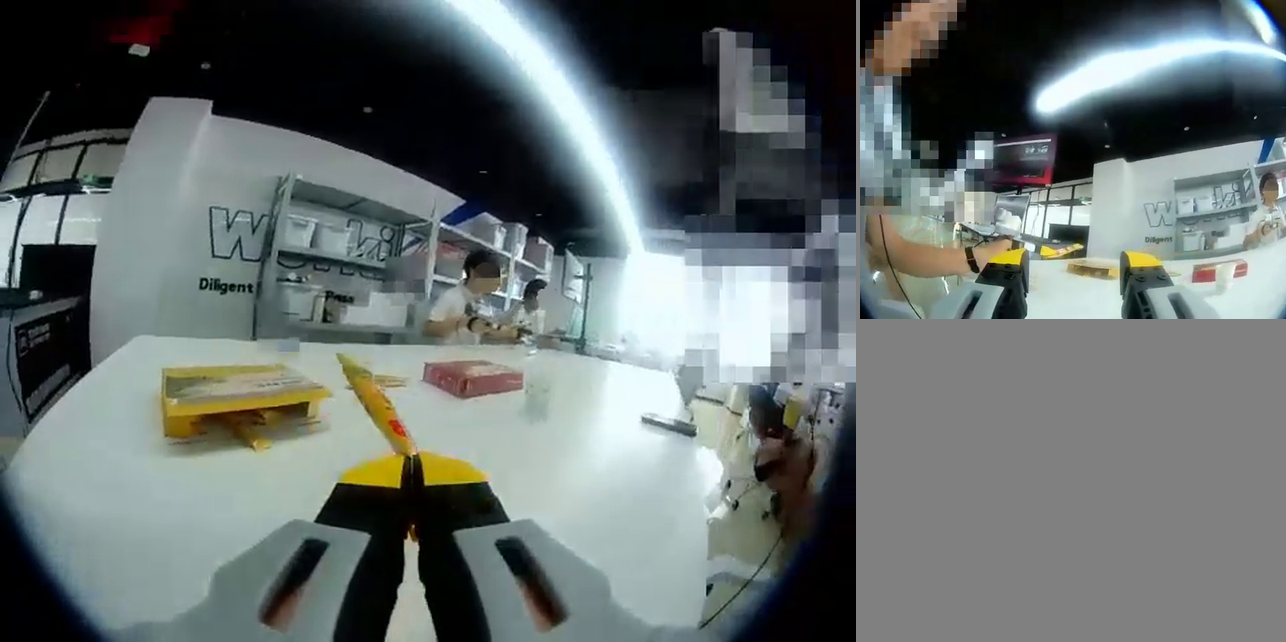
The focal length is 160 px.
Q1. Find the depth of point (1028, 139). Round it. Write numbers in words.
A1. one hundred three centimetres

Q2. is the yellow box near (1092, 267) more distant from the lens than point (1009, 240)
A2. yes

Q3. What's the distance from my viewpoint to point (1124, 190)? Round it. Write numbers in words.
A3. two hundred ninety-six centimetres

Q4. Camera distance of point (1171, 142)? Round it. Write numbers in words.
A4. two hundred seventy-nine centimetres

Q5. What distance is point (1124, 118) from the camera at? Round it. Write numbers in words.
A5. two hundred sixty-one centimetres

